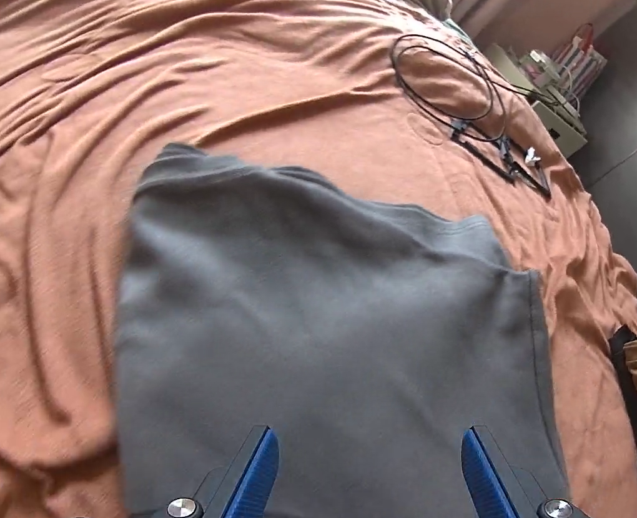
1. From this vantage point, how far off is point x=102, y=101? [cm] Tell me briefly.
The range from the camera to point x=102, y=101 is 25.3 cm.
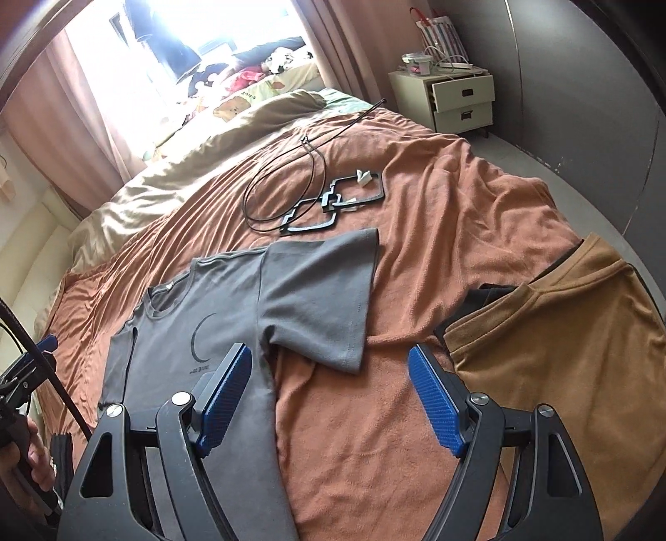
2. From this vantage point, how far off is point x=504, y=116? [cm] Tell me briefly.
The range from the camera to point x=504, y=116 is 99.6 cm.
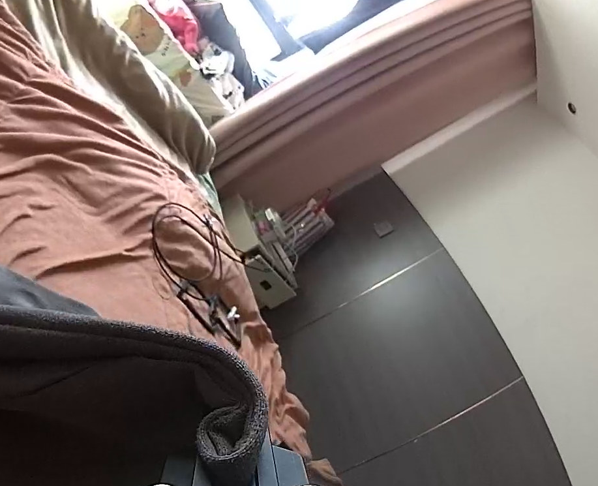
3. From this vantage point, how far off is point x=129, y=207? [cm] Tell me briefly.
The range from the camera to point x=129, y=207 is 66.1 cm.
